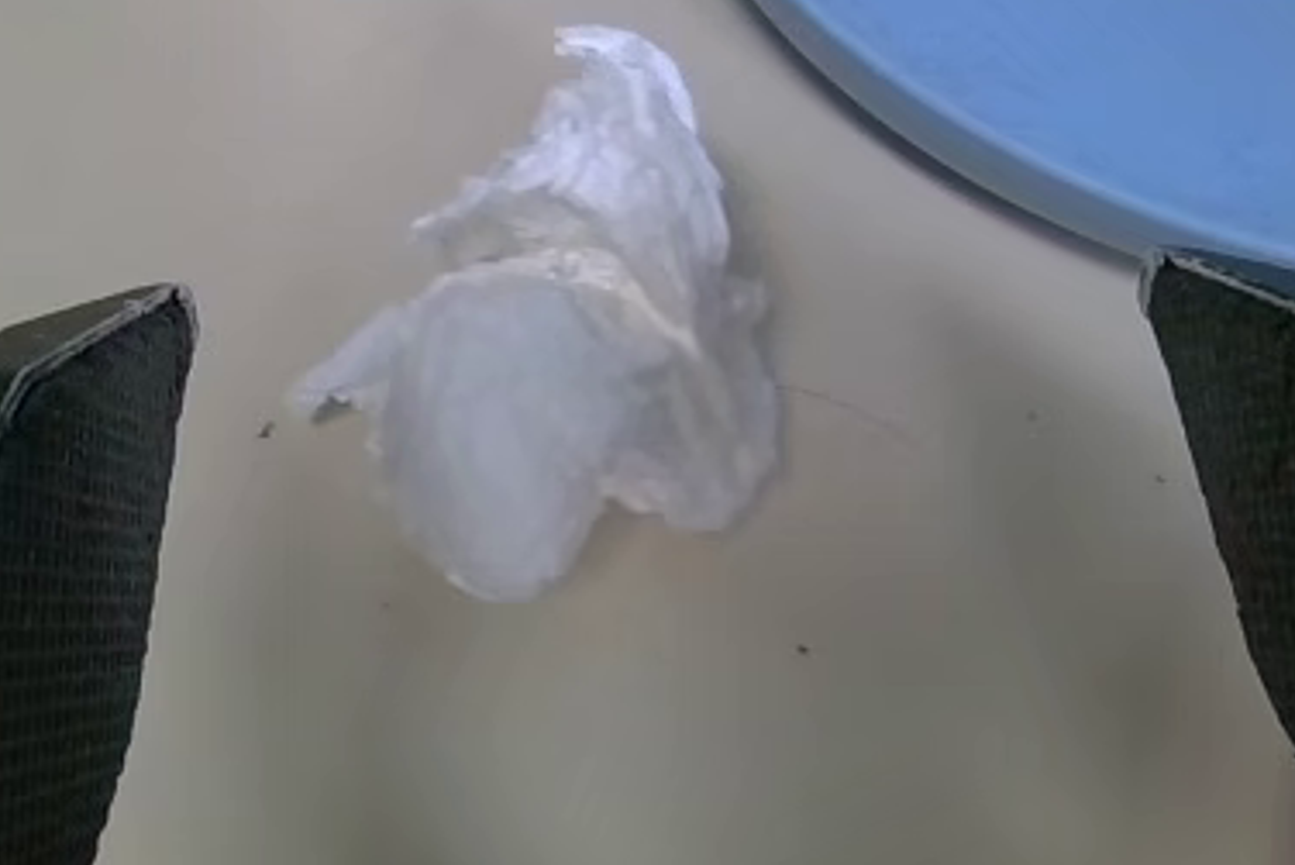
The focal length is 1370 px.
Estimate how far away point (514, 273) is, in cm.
14.6
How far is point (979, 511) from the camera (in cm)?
16.2
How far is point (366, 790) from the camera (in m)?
0.133
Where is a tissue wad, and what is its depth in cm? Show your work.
Location: (573, 373)
Opposite edges: (434, 559), (720, 183)
Span in the image = sqrt((720 - 434)^2 + (559 - 183)^2) = 472 px
Physical span ≈ 5.2 cm
Depth = focal length * physical span / span in the image = 1370 * 5.2 / 472 = 15.1 cm
